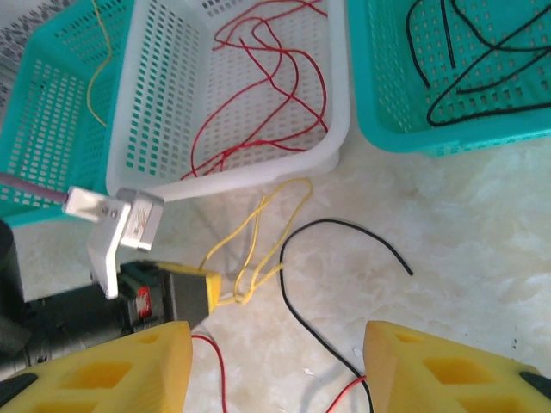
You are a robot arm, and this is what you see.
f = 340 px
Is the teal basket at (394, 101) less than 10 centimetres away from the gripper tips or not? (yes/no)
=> no
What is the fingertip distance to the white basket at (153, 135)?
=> About 369 millimetres.
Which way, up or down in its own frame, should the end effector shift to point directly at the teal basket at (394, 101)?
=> Up.
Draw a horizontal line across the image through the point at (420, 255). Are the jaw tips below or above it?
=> Below.
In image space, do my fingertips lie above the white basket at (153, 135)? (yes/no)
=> No.
